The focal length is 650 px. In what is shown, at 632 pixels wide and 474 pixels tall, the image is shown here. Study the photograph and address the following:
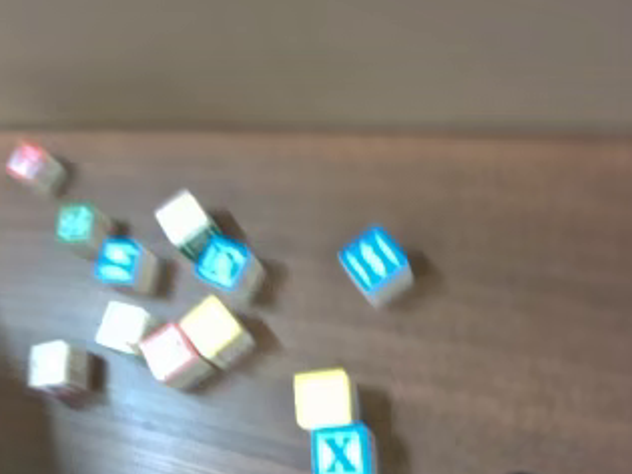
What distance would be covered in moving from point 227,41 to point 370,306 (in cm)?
19.0

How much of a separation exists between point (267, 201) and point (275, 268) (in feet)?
0.173

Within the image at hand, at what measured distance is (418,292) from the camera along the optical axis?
415 mm

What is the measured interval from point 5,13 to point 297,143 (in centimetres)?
22.5

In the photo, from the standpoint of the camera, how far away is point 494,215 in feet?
1.396

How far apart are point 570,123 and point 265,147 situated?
0.651 ft

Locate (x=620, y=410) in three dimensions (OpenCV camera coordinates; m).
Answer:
(0.153, 0.090, 0.364)

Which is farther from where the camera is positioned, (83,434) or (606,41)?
(83,434)

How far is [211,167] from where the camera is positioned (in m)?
0.495

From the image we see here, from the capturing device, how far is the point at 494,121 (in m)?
0.447

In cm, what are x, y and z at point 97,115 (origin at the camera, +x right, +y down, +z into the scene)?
(-18.4, -10.3, 53.0)

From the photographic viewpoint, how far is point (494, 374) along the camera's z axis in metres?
0.385

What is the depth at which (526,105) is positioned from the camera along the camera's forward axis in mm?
427

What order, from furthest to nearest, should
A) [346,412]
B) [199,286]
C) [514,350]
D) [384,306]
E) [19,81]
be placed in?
[19,81] > [199,286] > [384,306] > [514,350] > [346,412]

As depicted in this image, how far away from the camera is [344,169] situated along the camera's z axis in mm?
465

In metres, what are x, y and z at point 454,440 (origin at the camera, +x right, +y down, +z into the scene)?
(0.074, 0.113, 0.375)

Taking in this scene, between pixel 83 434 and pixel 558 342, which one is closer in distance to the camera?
pixel 558 342

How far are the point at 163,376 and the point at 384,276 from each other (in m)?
0.149

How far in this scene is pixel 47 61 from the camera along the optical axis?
469 mm

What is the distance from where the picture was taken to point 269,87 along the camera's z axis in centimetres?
45.3

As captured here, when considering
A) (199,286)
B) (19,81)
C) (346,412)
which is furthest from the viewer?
(19,81)

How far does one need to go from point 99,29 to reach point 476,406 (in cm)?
33.3

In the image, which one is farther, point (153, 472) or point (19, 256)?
point (19, 256)
